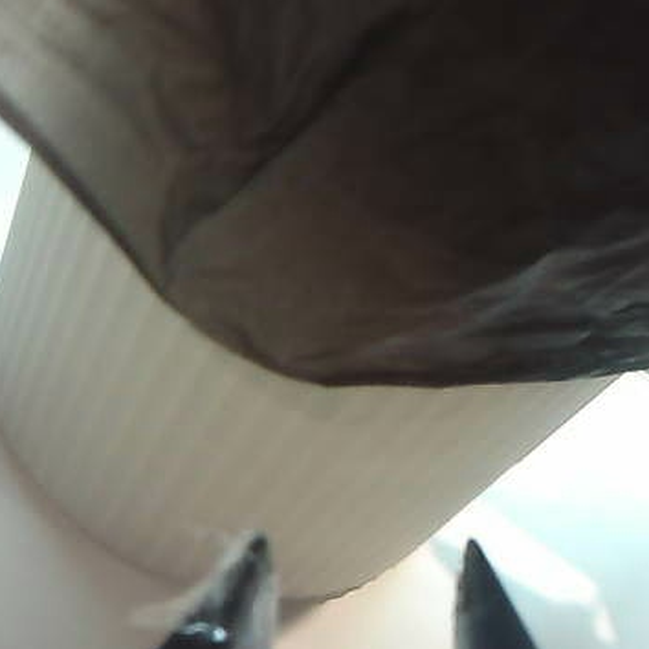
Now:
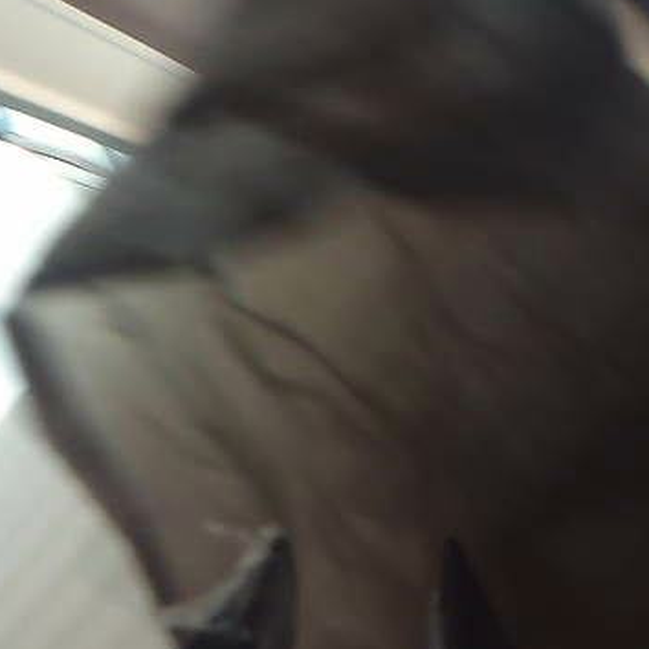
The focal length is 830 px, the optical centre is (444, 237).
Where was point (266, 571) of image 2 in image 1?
on the gripper
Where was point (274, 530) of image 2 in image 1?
on the gripper
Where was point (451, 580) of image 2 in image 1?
on the gripper
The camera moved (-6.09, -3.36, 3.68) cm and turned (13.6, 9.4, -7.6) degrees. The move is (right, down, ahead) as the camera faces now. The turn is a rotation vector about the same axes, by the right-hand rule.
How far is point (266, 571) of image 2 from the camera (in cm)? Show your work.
Match in image 1: it moves with the camera, so can't triangulate
Depth by eye ≈ 8.7 cm
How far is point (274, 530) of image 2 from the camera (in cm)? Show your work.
Match in image 1: it moves with the camera, so can't triangulate
Depth by eye ≈ 10.5 cm
